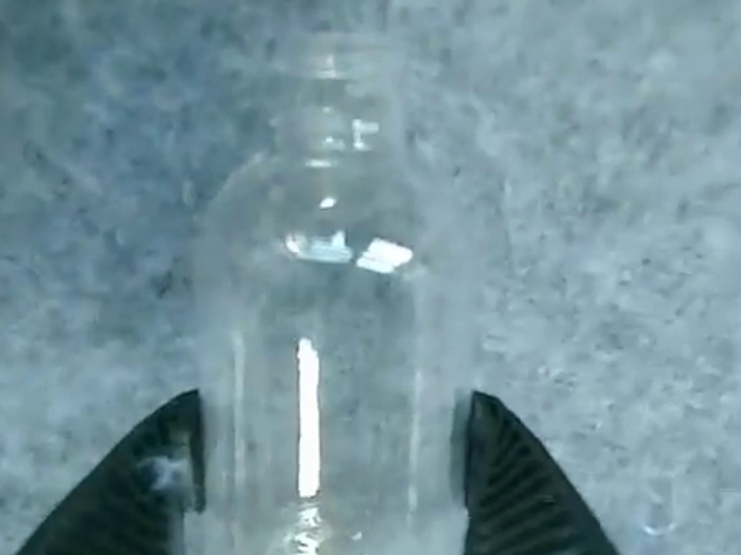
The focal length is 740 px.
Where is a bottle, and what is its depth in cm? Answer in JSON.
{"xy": [337, 340], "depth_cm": 12.4}
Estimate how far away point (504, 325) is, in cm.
13.2
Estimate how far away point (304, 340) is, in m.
0.12
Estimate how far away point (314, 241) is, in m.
0.12
